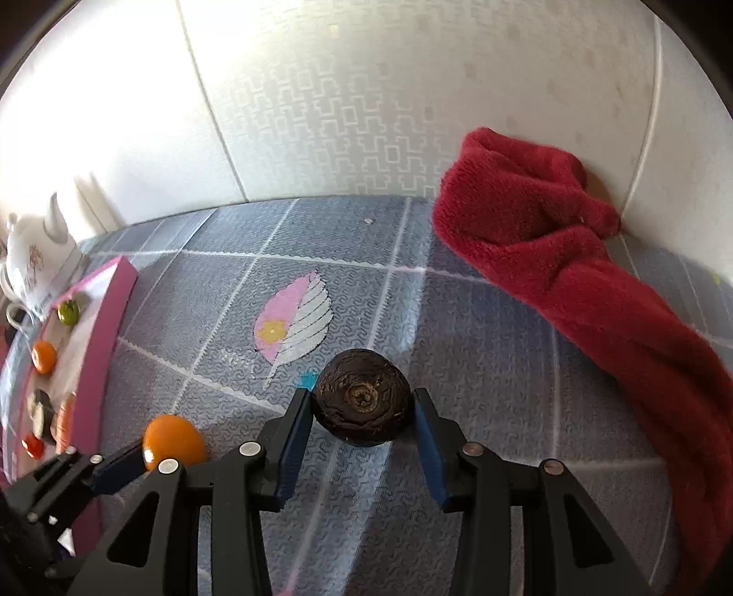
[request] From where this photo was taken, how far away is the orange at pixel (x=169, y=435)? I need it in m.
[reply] 0.104 meters
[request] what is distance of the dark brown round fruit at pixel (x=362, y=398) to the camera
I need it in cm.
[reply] 10.9 centimeters
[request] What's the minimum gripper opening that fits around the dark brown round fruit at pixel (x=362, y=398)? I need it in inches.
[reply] 1.6 inches
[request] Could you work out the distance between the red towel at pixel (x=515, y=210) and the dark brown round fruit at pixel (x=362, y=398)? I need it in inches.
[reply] 4.4 inches
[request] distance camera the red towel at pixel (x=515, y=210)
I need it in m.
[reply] 0.113 meters
